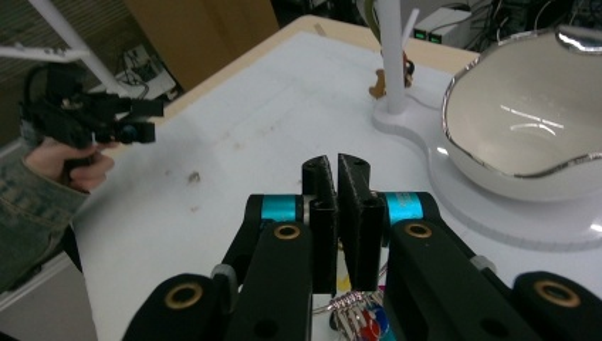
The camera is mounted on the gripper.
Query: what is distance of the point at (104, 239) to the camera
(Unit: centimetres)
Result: approximately 39.6 cm
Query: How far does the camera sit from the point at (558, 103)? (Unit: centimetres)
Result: approximately 26.1 cm
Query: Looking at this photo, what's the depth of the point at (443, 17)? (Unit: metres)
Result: approximately 1.400 m
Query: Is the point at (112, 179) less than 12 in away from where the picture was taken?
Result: nope
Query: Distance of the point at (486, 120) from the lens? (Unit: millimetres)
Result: approximately 283 mm
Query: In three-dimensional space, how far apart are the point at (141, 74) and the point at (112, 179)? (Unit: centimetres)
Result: approximately 175.4 cm
